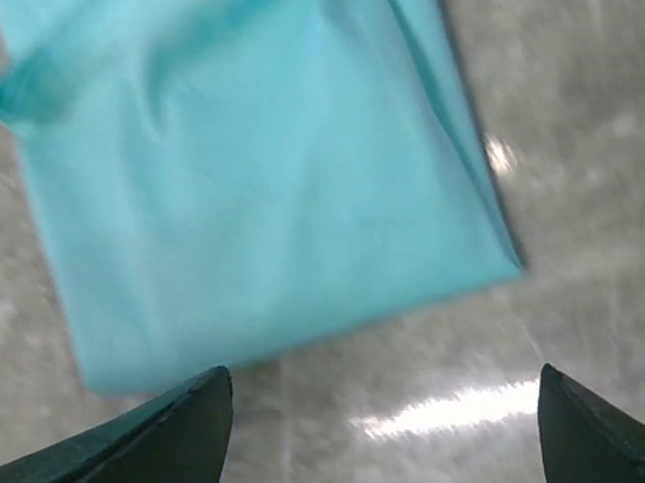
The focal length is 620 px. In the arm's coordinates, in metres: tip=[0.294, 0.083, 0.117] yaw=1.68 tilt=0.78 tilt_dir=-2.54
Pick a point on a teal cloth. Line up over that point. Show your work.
Teal cloth: at (235, 111)
Where the gripper would land: (509, 302)
Gap right in the picture ~ -0.111 m
Gap up in the picture ~ 0.076 m
Picture right, in the arm's axes = (cos(yaw), sin(yaw)) = (cos(1.68), sin(1.68)) = (-0.109, 0.994)
Picture up, in the arm's axes = (-sin(yaw), cos(yaw)) = (-0.994, -0.109)
Move = gap right * picture right + gap up * picture up = -0.111 * (-0.109, 0.994) + 0.076 * (-0.994, -0.109) = (-0.063, -0.119) m
Target = tip + move = (0.294, 0.083) + (-0.063, -0.119) = (0.231, -0.036) m
Distance to move = sqrt((-0.063)**2 + (-0.119)**2) = 0.135 m
Lined up to begin with (within 0.02 m)? 0.135 >= 0.02, so no
